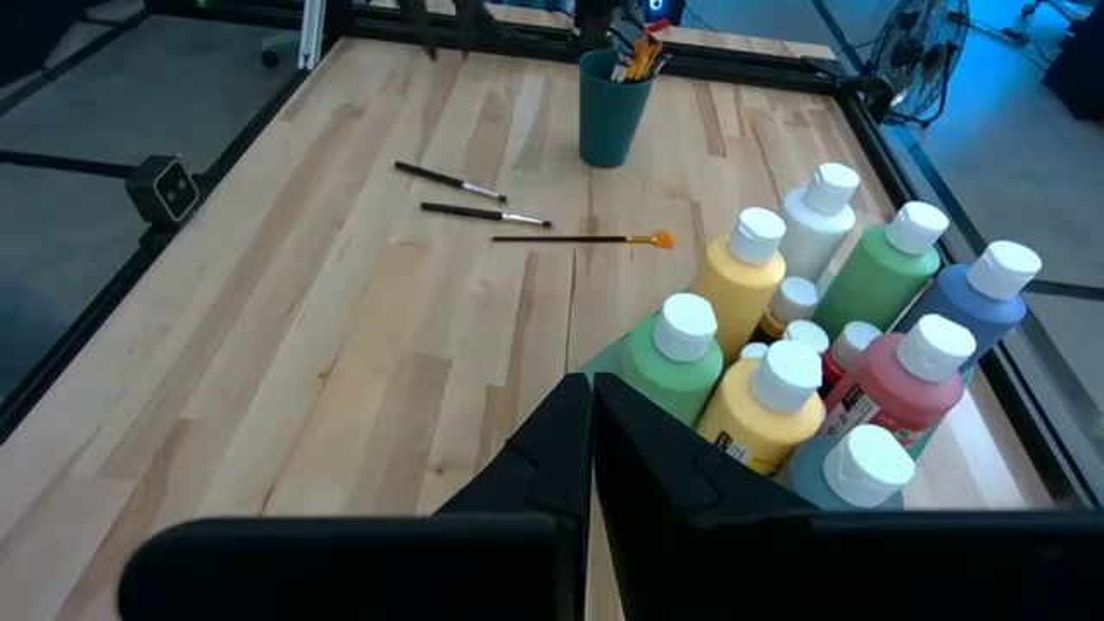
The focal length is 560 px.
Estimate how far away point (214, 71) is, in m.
2.326
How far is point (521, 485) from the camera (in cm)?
6.4
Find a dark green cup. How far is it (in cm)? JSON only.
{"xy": [611, 102], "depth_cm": 56.2}
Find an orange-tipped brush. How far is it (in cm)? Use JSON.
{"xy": [661, 238], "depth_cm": 55.8}
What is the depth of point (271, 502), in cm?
35.1
